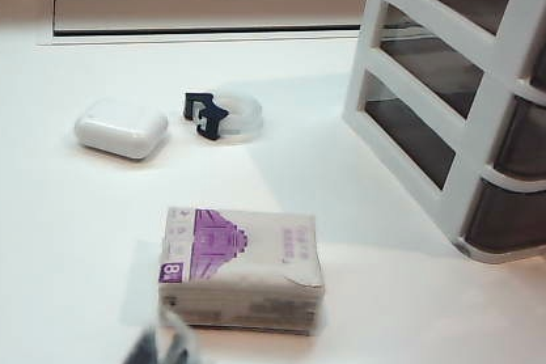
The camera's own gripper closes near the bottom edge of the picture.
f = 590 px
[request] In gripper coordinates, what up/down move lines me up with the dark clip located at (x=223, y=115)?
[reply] Move the gripper 11.6 cm down.
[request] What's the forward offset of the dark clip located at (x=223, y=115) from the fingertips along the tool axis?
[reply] Looks like 29.1 cm.
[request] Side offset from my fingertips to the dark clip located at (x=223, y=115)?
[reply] Around 0.7 cm to the right.
